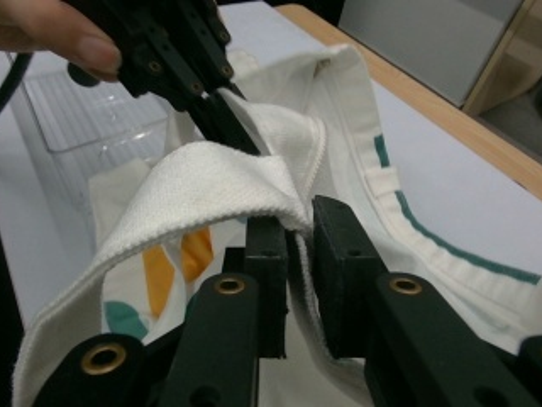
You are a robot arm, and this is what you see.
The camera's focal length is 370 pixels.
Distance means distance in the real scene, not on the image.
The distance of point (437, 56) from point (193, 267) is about 156.0 cm.
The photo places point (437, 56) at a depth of 150.0 cm.
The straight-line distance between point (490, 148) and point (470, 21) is 112.2 cm.
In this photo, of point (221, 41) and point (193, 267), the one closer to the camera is point (221, 41).
